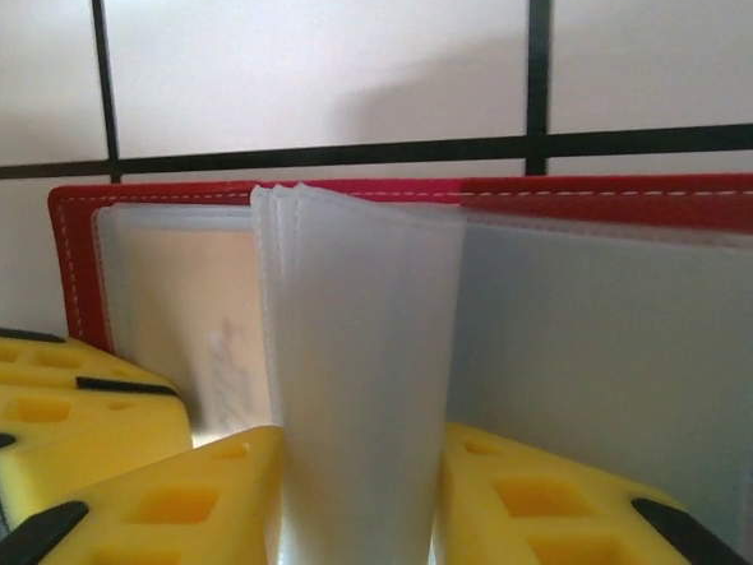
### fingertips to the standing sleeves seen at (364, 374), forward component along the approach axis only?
8mm

